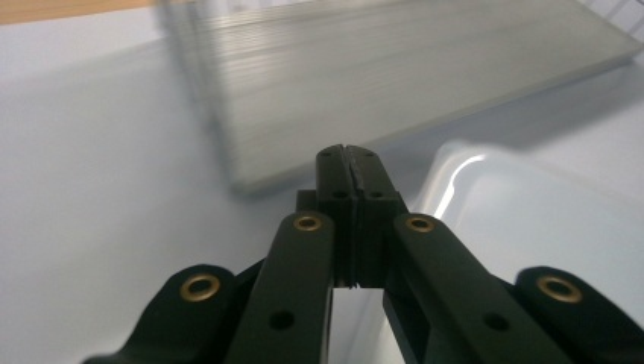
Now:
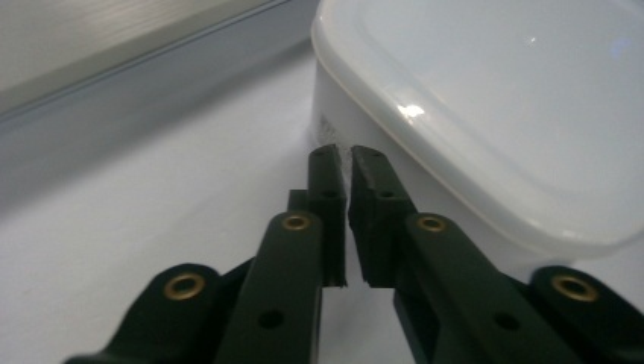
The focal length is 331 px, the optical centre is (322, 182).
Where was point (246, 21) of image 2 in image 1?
[472, 116]
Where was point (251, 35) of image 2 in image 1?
[477, 128]
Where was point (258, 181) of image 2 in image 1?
[500, 246]
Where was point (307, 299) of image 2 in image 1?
on the gripper
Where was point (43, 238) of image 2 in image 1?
hidden
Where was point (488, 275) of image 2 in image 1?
on the gripper
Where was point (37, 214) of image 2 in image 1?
hidden
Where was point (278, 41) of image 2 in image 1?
[497, 136]
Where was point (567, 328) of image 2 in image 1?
on the gripper
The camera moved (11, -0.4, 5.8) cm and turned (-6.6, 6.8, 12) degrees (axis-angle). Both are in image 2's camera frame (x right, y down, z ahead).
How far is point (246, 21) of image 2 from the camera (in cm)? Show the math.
In image 1: (472, 116)
Lens distortion: small
Corrected for the turn = (472, 116) rotated by (6.6, -6.8, -12) degrees = (411, 53)
Parallax in x = 411 − 246 = 165 px
Pixels from centre = 411 − 322 = 89 px
Depth = (focal length × move right − pixels from centre × move ahead) ÷ parallax = (331 × 11 − 89 × 5.8) ÷ 165 = (3641 − 516.2) ÷ 165 = 3124.8 ÷ 165 = 18.9 cm
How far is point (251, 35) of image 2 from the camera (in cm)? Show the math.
In image 1: (477, 128)
Lens distortion: small
Corrected for the turn = (477, 128) rotated by (6.6, -6.8, -12) degrees = (417, 65)
Parallax in x = 417 − 251 = 166 px
Pixels from centre = 417 − 322 = 95 px
Depth = (focal length × move right − pixels from centre × move ahead) ÷ parallax = (331 × 11 − 95 × 5.8) ÷ 166 = (3641 − 551) ÷ 166 = 3090 ÷ 166 = 18.6 cm
